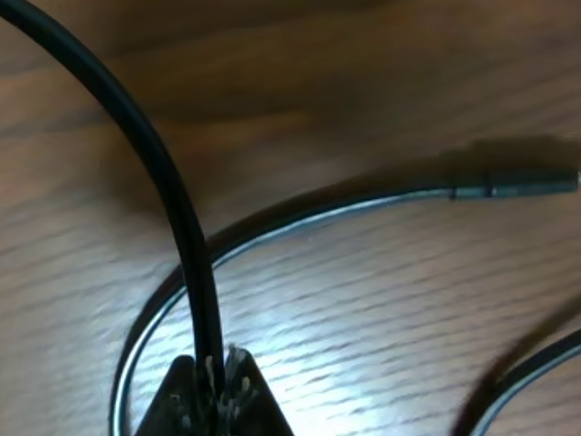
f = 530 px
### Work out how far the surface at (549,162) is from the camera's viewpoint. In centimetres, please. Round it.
approximately 14 cm

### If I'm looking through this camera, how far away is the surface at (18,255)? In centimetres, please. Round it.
approximately 13 cm

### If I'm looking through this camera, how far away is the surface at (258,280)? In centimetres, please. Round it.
approximately 13 cm

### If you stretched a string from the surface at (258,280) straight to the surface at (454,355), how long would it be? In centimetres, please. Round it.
approximately 5 cm

